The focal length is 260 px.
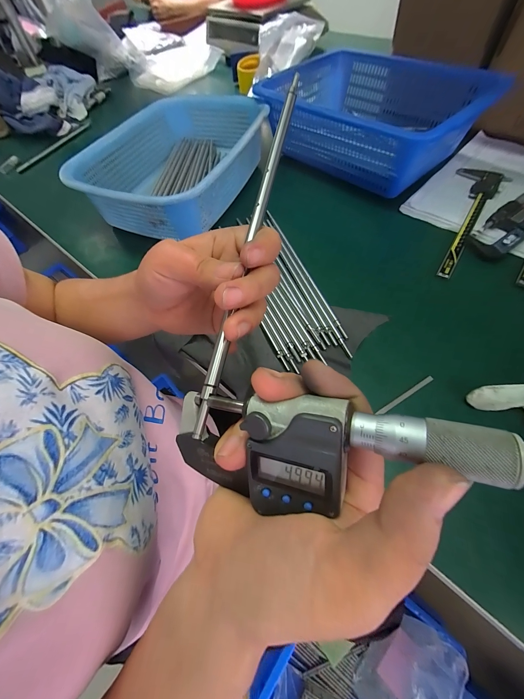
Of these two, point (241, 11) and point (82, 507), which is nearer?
point (82, 507)

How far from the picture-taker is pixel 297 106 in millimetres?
415

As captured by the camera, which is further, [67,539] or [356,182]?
[356,182]

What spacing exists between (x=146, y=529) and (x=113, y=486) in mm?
41

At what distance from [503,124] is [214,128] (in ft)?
1.774

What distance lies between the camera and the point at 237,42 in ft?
2.437

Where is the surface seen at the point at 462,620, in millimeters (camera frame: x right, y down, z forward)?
(504, 681, 646)

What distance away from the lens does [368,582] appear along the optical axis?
7.8cm

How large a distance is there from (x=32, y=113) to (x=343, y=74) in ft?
2.464

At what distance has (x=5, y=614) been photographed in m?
0.109

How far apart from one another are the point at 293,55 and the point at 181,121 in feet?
1.196

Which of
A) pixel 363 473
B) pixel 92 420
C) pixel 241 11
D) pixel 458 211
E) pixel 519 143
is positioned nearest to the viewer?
pixel 363 473

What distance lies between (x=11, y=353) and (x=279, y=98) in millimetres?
531

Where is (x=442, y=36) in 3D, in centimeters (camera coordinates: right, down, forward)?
(41.8, -72.0, 61.1)

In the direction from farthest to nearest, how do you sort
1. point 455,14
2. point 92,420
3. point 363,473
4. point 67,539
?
1. point 455,14
2. point 92,420
3. point 67,539
4. point 363,473

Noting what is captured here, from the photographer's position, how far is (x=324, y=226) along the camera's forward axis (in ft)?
1.693

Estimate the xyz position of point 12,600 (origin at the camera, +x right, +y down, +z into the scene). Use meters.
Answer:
(-0.108, 0.108, 0.113)

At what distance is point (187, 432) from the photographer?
0.146 metres

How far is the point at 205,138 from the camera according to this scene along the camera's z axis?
542 mm

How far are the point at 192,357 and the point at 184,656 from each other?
0.803 ft

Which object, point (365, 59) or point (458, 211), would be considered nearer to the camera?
point (458, 211)

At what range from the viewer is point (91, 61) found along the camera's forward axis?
0.820 meters

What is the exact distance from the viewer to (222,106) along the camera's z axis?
19.73 inches
